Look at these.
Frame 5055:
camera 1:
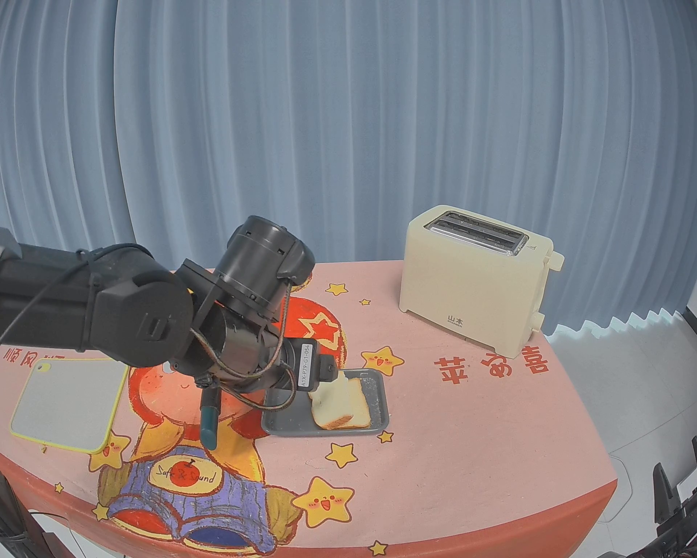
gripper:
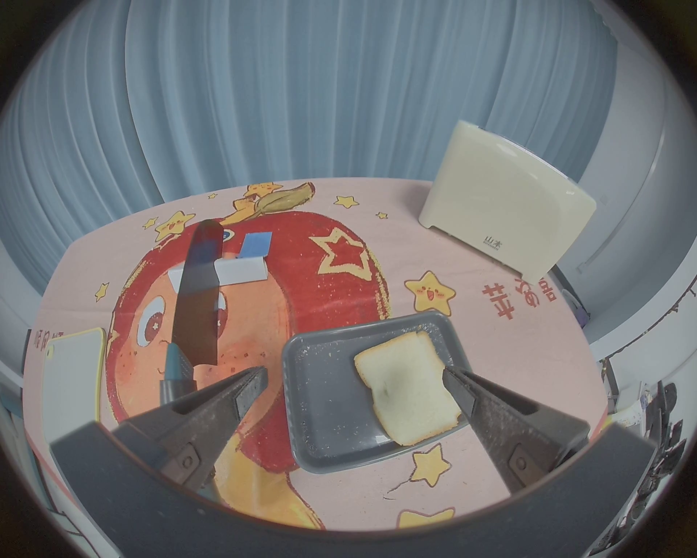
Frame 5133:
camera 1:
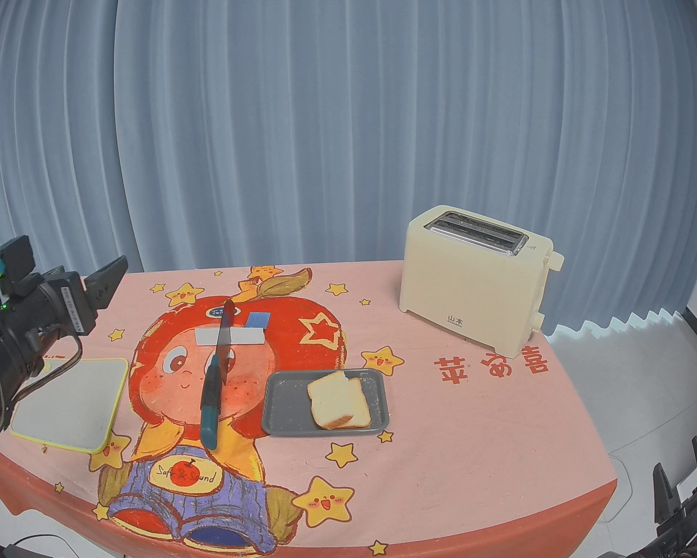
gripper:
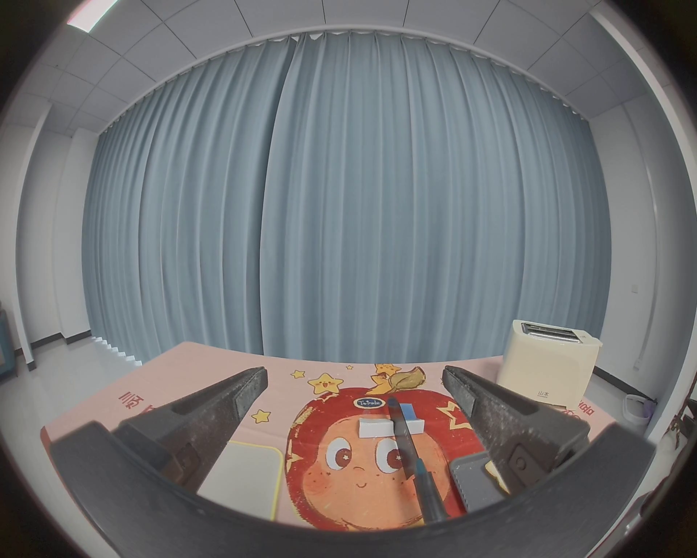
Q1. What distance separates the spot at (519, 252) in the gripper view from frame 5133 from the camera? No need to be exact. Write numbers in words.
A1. ninety-five centimetres

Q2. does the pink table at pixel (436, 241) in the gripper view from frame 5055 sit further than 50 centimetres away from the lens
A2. no

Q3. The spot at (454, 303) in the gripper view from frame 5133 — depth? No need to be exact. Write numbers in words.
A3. one hundred two centimetres

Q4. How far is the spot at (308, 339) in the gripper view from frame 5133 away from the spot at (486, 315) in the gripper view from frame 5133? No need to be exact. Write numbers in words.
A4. one hundred ten centimetres

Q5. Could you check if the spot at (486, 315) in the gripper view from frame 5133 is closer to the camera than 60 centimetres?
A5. no

